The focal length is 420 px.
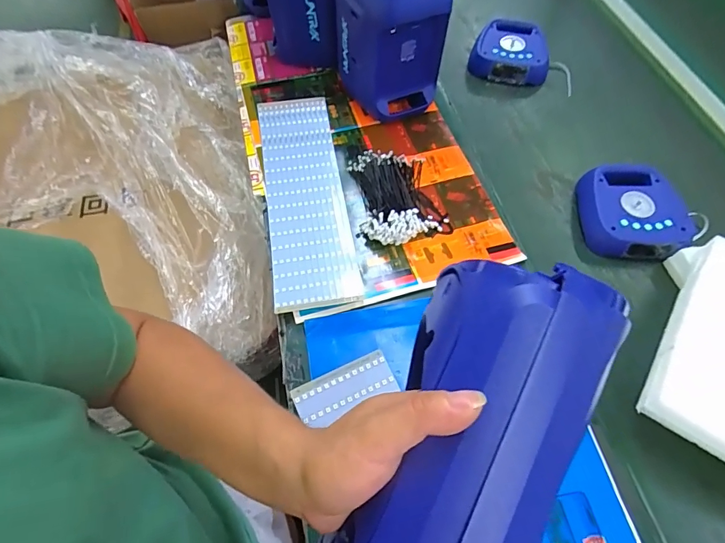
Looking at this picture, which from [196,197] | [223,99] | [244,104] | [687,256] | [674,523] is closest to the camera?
[674,523]

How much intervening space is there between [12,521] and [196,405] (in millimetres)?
108

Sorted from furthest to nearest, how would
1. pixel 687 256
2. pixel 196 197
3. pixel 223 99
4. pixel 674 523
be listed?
1. pixel 223 99
2. pixel 196 197
3. pixel 687 256
4. pixel 674 523

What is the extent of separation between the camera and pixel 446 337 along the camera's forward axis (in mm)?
232

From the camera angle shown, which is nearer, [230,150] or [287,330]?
[287,330]

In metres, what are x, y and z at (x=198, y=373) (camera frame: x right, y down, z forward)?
(-0.116, 0.073, 0.300)

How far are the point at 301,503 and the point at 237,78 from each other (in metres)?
0.835

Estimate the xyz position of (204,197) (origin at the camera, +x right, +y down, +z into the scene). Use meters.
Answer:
(-0.402, -0.188, 1.077)

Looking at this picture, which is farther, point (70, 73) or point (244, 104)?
point (70, 73)

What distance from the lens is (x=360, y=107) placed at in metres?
0.804

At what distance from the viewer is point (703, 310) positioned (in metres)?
0.552

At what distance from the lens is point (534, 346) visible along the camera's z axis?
20.7 centimetres

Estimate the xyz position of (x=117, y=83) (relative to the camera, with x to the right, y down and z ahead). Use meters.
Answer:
(-0.698, -0.535, 1.202)

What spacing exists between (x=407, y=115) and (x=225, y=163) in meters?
0.565

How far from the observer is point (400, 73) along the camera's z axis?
2.390 ft

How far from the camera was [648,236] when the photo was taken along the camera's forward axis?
63.7cm

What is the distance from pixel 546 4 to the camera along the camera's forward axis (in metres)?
1.083

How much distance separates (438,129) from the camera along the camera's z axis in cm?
79.6

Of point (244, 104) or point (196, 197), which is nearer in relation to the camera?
point (244, 104)

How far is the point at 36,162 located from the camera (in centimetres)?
113.7

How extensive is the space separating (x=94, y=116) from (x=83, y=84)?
8.9 centimetres

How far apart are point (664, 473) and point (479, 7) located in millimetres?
1057

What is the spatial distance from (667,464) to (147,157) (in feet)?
4.376
